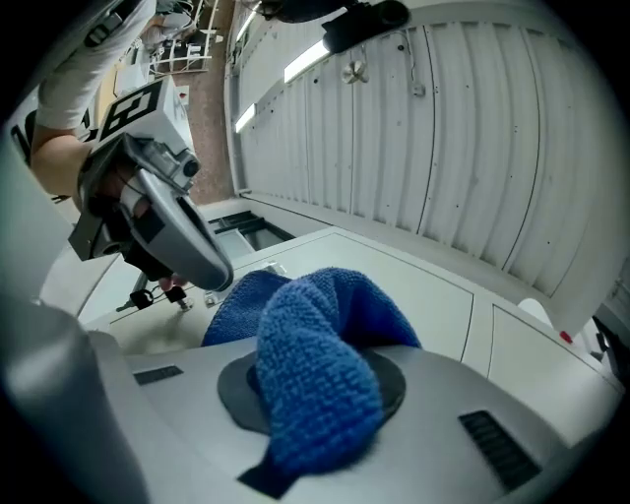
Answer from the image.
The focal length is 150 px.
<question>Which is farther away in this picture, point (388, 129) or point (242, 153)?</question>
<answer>point (242, 153)</answer>
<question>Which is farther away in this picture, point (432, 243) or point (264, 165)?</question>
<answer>point (264, 165)</answer>
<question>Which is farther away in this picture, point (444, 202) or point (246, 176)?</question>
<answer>point (246, 176)</answer>
